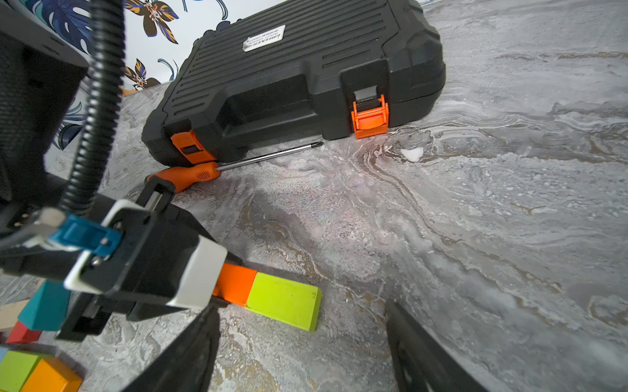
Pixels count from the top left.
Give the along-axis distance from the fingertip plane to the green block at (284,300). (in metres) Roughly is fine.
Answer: 0.06
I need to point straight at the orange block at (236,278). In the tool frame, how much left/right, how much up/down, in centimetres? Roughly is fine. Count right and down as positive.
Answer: (-6, 7)
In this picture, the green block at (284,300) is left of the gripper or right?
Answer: left
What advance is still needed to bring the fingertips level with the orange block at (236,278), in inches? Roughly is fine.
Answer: 3
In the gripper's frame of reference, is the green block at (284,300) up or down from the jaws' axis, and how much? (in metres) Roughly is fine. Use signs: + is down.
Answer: 0.06
